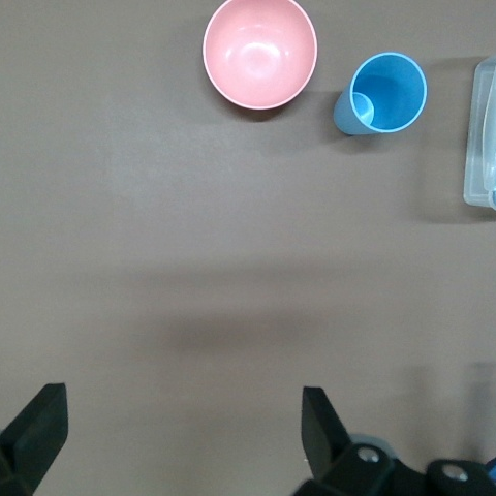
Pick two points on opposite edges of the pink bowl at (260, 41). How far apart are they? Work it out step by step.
True size ≈ 13.7 cm
Edge pixels: (203, 54), (316, 54)
Apparent size = 316 − 203 = 113 px
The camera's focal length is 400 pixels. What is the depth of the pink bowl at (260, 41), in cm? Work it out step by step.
Distance = focal length × true size / apparent size = 400 × 13.7 / 113 = 48.5 cm
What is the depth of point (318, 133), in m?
0.54
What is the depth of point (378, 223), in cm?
55.2
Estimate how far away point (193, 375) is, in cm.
57.5
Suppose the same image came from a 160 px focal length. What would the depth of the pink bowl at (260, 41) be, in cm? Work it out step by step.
Distance = focal length × true size / apparent size = 160 × 13.7 / 113 = 19.4 cm
